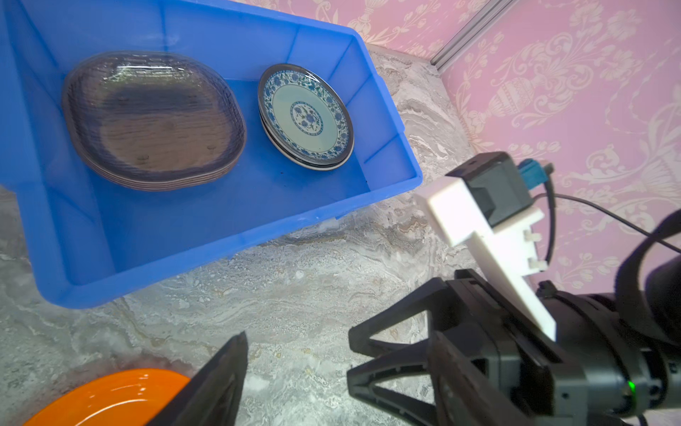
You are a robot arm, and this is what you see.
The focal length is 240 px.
### Depth estimate for point x=369, y=163, please.
[a] 70.8 cm [b] 225.8 cm [c] 126.4 cm [d] 39.6 cm
[d]

### Range to point x=313, y=140?
[a] 34.4 cm [b] 71.2 cm [c] 147.4 cm [d] 16.6 cm
[a]

### Camera-wise, point x=165, y=340 or point x=615, y=186, which is closer?
[a] point x=165, y=340 [b] point x=615, y=186
[a]

### Could you figure out which of point x=469, y=132 and point x=315, y=156 is farther away?
[a] point x=315, y=156 [b] point x=469, y=132
[b]

### At what distance from the camera does point x=319, y=305 appear?
[a] 16.6 cm [b] 9.0 cm [c] 30.6 cm
[c]

